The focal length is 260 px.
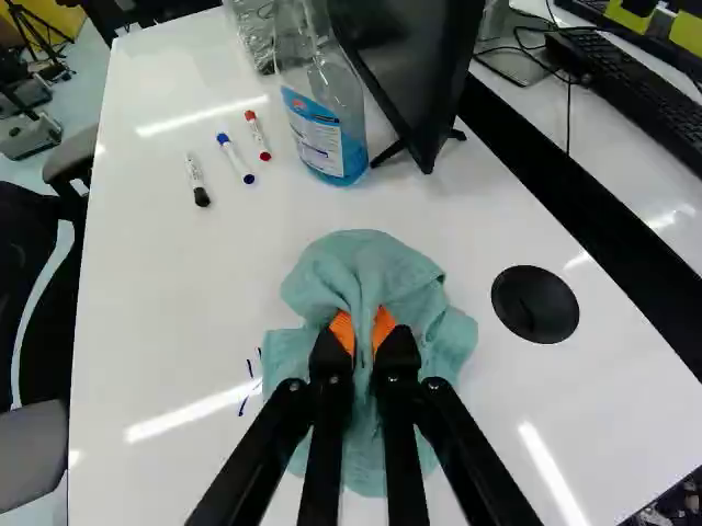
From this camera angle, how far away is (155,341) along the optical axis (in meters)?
0.292

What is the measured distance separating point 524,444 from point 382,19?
0.461m

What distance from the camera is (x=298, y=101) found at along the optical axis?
28.7 cm

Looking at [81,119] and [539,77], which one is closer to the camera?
[539,77]

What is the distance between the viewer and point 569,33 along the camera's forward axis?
0.459m

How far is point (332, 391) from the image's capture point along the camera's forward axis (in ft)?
0.389

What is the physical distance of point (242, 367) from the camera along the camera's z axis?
0.274m

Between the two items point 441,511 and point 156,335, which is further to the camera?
point 156,335

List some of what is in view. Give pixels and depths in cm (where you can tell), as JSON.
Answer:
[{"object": "towel", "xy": [369, 264]}, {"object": "table", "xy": [165, 317], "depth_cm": 30.4}, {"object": "spray bottle", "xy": [327, 126], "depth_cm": 29.5}, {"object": "black cable cap", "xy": [534, 306]}, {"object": "dark monitor", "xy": [411, 65], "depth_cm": 26.6}]

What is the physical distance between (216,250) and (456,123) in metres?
0.413

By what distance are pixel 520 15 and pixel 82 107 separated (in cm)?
291.2

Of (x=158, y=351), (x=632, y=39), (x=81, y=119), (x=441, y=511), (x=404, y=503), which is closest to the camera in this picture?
(x=404, y=503)

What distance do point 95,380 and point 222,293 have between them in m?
0.155

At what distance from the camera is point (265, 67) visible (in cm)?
50.7

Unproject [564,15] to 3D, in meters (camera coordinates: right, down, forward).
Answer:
(0.449, -0.570, 0.550)

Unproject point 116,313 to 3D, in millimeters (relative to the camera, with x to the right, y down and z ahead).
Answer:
(-291, 48, 309)

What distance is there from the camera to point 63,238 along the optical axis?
1.967 feet

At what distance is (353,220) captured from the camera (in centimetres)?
35.0
